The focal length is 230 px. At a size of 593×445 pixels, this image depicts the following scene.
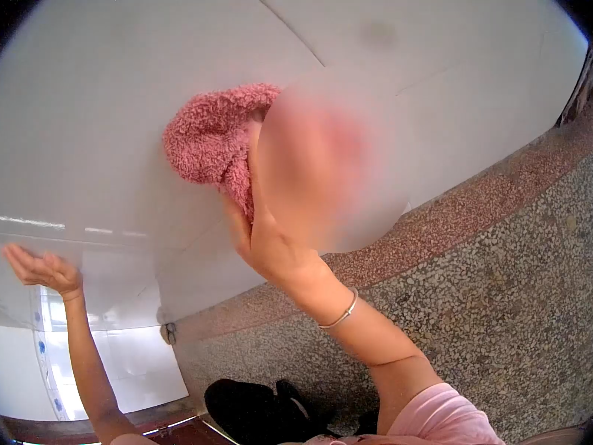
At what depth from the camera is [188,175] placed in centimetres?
13.8

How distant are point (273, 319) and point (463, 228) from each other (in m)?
0.672

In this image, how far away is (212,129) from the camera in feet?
0.417

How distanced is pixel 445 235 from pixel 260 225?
0.527m

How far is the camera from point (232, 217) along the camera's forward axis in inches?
7.09

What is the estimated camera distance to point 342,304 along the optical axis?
231mm

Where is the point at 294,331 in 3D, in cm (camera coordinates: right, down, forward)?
(-0.8, 36.6, 70.8)

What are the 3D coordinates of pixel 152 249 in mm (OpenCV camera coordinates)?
(-907, 159, 1231)

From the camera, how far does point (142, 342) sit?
1113 millimetres

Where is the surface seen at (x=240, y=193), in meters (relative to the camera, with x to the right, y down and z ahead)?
(-0.040, -0.021, 0.161)

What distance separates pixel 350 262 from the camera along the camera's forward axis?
64.1cm

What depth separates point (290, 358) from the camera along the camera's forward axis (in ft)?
2.295

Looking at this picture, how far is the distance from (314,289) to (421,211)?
1.526ft

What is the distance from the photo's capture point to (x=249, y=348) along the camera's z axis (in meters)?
0.807

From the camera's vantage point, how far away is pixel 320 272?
224 mm
